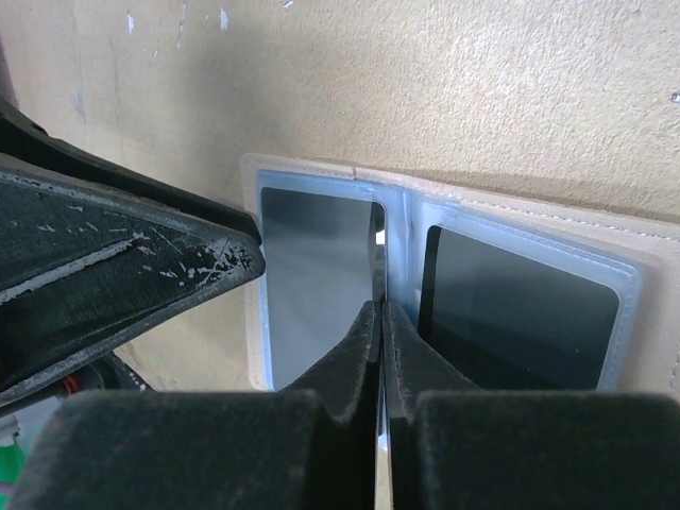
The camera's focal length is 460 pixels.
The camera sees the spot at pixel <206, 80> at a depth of 19.2 centimeters.
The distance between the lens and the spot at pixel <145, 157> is 24.5 centimeters.
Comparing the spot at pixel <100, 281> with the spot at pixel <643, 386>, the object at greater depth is the spot at pixel <100, 281>.
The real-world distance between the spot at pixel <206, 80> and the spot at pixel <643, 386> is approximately 18.4 centimeters.
